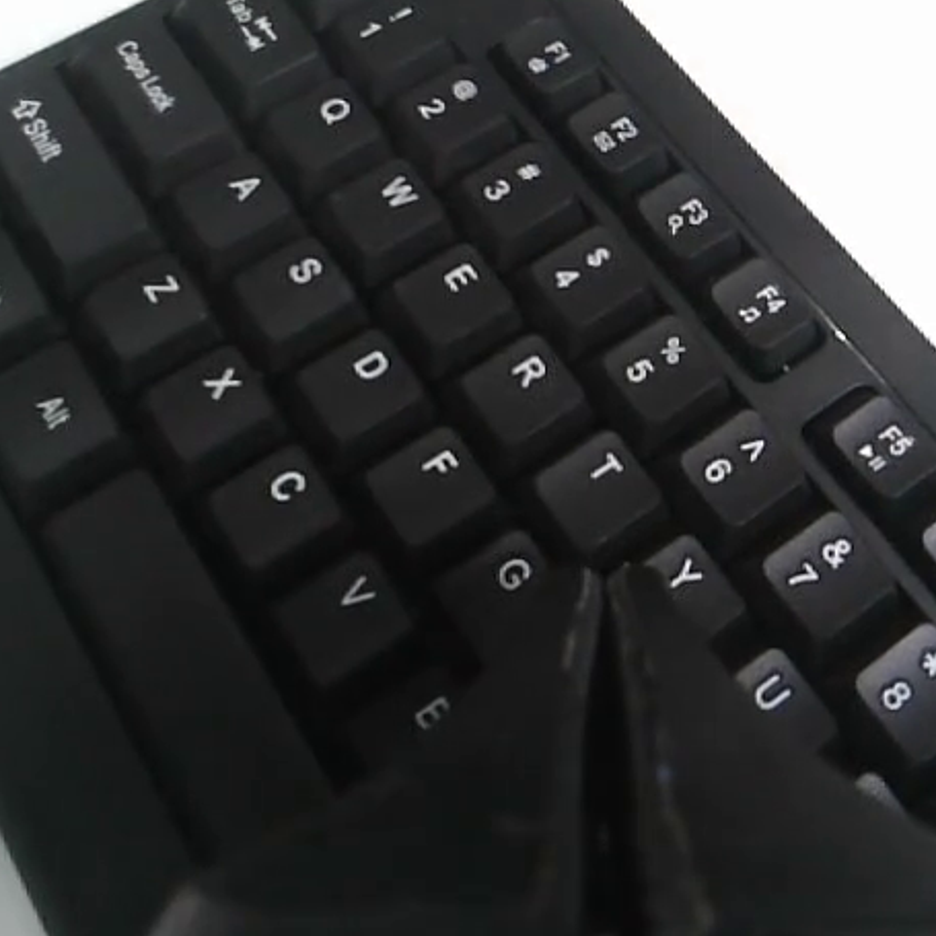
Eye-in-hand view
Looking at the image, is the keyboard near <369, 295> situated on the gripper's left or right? left
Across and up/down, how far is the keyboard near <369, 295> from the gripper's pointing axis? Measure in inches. 1.4 left / 1.4 up
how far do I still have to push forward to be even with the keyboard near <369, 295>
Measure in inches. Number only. 2.0
